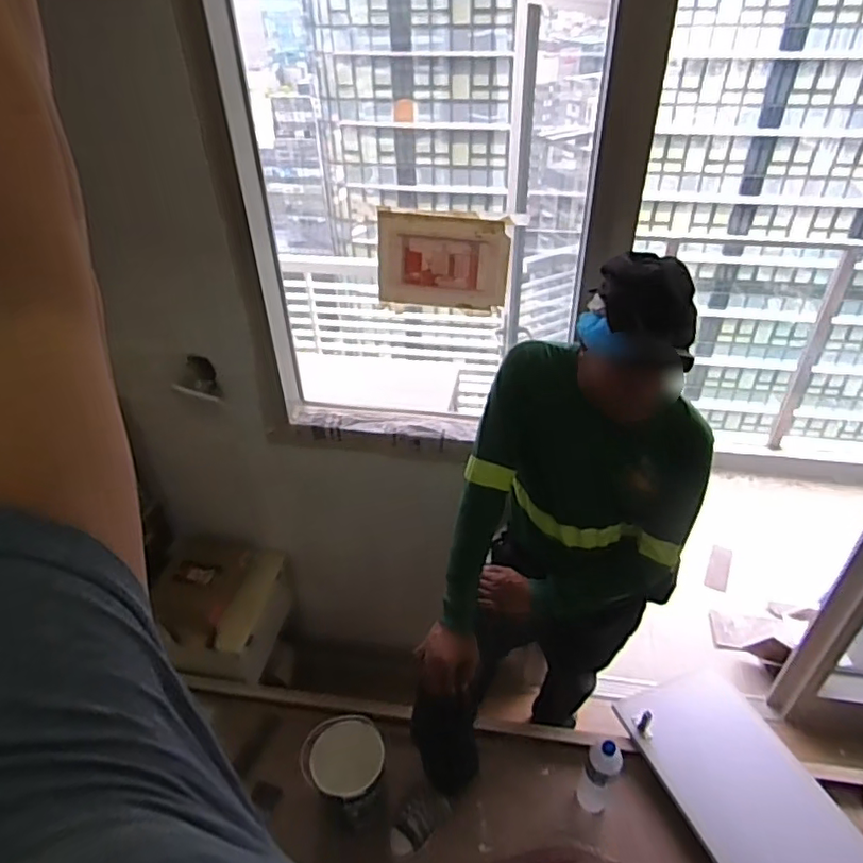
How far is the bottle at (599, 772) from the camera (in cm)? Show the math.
Edge pixels: (612, 739), (587, 812)
Physical size ≈ 18.6 cm
Size in the image = √((612 − 587)² + (812 − 739)²) = 77 px
Focal length ≈ 610 px
Depth = focal length × physical size / size in the image = 610 × 18.6 / 77 = 147.4 cm
